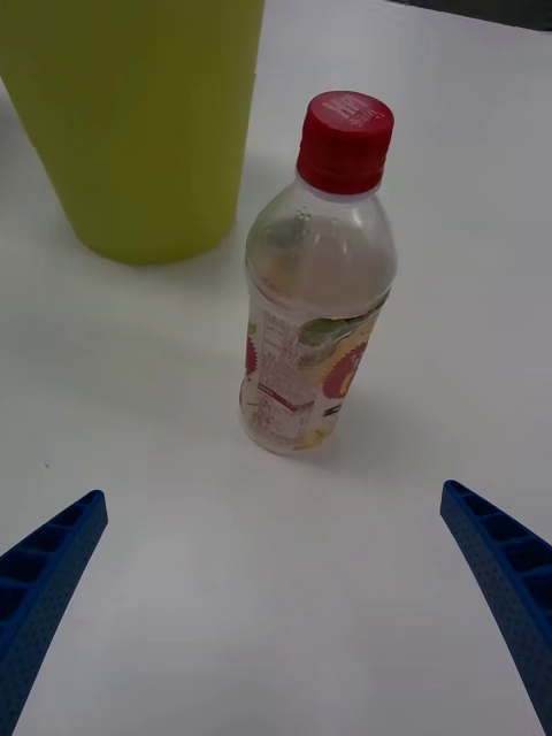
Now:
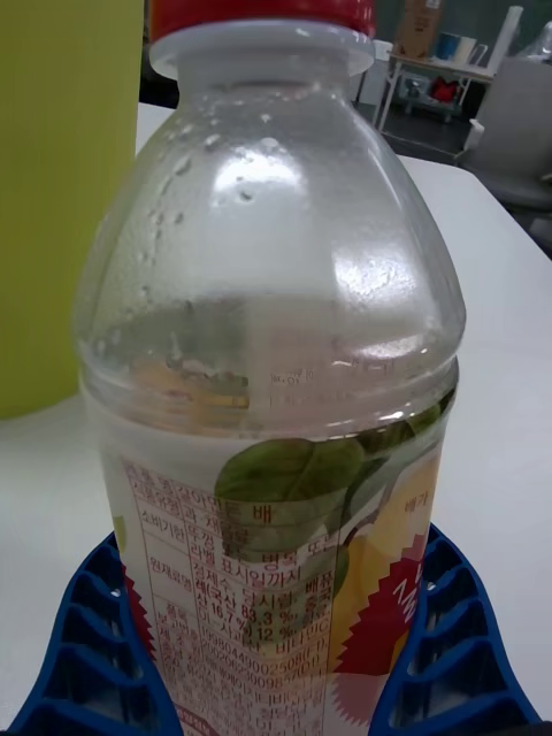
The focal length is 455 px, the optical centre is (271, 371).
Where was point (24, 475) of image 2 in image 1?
[185, 293]
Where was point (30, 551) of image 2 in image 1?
[192, 330]
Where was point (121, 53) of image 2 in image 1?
[254, 25]
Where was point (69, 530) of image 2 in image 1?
[211, 323]
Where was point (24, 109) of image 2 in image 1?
[202, 76]
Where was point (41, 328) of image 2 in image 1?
[197, 204]
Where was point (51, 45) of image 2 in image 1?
[218, 37]
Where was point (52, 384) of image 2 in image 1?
[198, 241]
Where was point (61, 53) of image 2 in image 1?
[223, 40]
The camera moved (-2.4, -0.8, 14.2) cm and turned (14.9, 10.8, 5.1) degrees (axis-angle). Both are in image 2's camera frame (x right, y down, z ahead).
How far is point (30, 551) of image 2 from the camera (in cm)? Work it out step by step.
In image 1: (192, 330)
Lens distortion: small
Corrected for the turn = (192, 330) rotated by (-14.9, -10.8, -5.1) degrees = (99, 462)
Shift in y = 462 - 551 = -89 px
Pixels from centre = 462 - 371 = 91 px
Depth = (focal length × move down - pixels from centre × move ahead) / shift = (455 × (-0.8) - 91 × 14.2) / (-89) = (-364 - 1292.2) / (-89) = -1656.2 / (-89) = 18.6 cm
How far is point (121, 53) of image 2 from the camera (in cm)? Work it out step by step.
In image 1: (254, 25)
Lens distortion: too large to triangulate
Depth ≈ 17.9 cm
